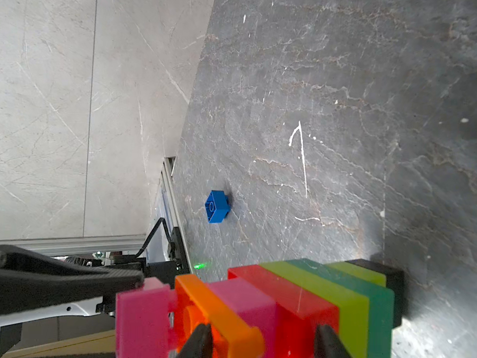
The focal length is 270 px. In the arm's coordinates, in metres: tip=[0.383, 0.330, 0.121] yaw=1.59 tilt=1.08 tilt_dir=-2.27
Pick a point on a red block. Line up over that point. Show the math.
Red block: pixel (311, 307)
Spot straight below the gripper: (269, 336)
Error right in the image ≈ -0.007 m, ignoring height (the point only appears right of the landing spot because of the viewpoint)
Error up in the image ≈ 0.004 m
Image right, in the arm's axes = (cos(yaw), sin(yaw)) = (cos(1.59), sin(1.59)) = (-0.019, 1.000)
Image up, in the arm's axes = (-sin(yaw), cos(yaw)) = (-1.000, -0.019)
Move = error right × image right + error up × image up = -0.007 × (-0.019, 1.000) + 0.004 × (-1.000, -0.019) = (-0.004, -0.007) m
New position = tip + move = (0.383, 0.330) + (-0.004, -0.007) = (0.379, 0.323) m
Length of the move = √((-0.004)² + (-0.007)²) = 0.008 m
Lined up before the move (within 0.02 m)? 0.008 < 0.02, so yes
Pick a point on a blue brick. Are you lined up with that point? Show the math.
Blue brick: pixel (216, 206)
Spot straight below the gripper: (269, 336)
Error right in the image ≈ -0.252 m
Error up in the image ≈ 0.063 m
Image right, in the arm's axes = (cos(yaw), sin(yaw)) = (cos(1.59), sin(1.59)) = (-0.019, 1.000)
Image up, in the arm's axes = (-sin(yaw), cos(yaw)) = (-1.000, -0.019)
Move = error right × image right + error up × image up = -0.252 × (-0.019, 1.000) + 0.063 × (-1.000, -0.019) = (-0.058, -0.253) m
New position = tip + move = (0.383, 0.330) + (-0.058, -0.253) = (0.325, 0.077) m
Length of the move = √((-0.058)² + (-0.253)²) = 0.260 m
Lined up (within 0.02 m)? 0.260 ≥ 0.02, so no
